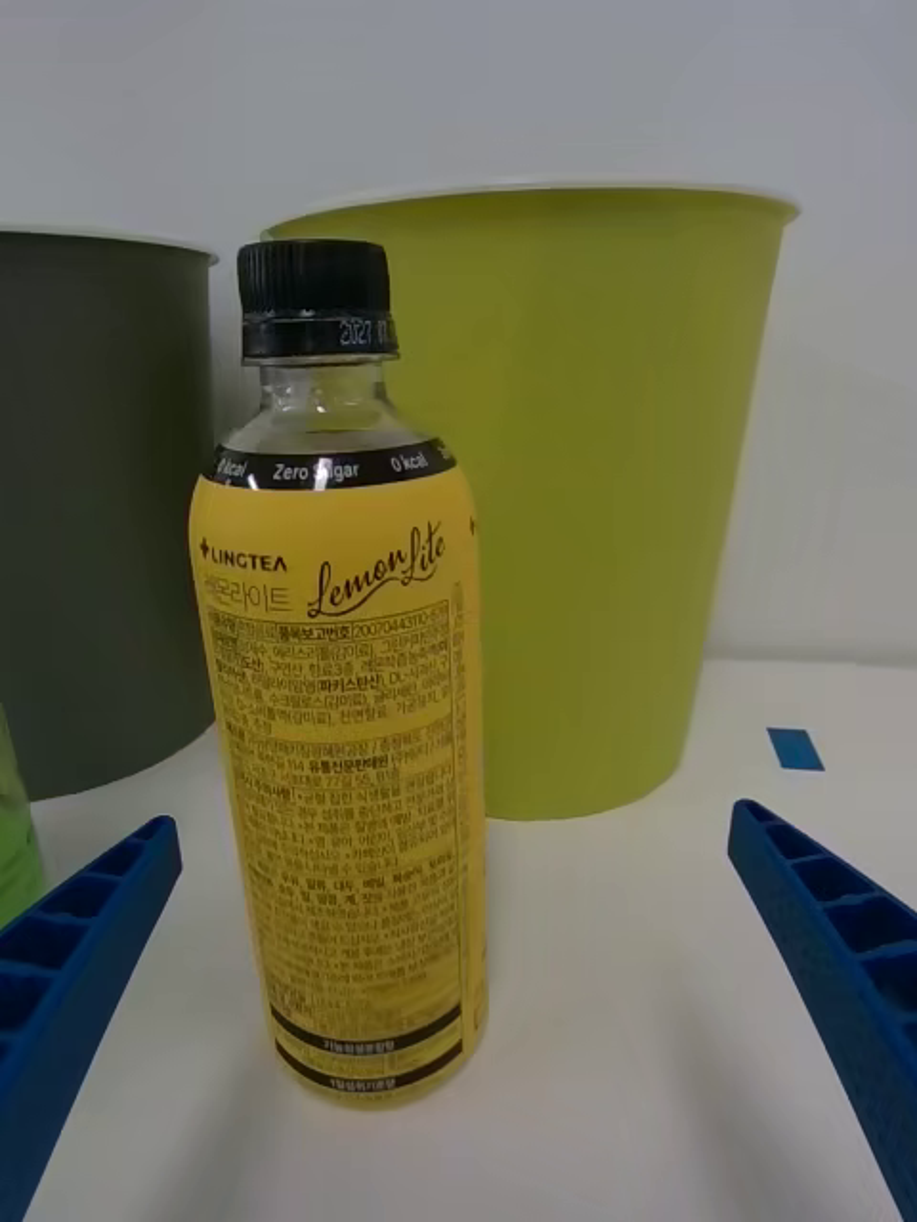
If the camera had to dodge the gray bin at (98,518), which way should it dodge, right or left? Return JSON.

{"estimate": "right"}

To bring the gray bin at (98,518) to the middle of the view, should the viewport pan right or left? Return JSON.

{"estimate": "left"}

